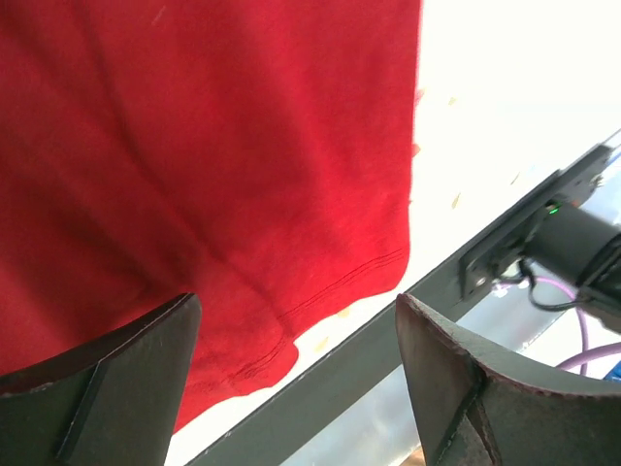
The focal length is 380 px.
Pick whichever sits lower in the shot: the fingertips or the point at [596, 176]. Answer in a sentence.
The fingertips are lower in the shot.

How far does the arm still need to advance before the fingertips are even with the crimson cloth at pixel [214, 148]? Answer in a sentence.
The fingertips would draw level with the crimson cloth at pixel [214, 148] after a forward move of 3.3 centimetres.

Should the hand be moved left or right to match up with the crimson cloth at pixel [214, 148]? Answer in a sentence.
Relative to my fingers, the crimson cloth at pixel [214, 148] is on my left.

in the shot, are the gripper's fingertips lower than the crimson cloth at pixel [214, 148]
Yes.

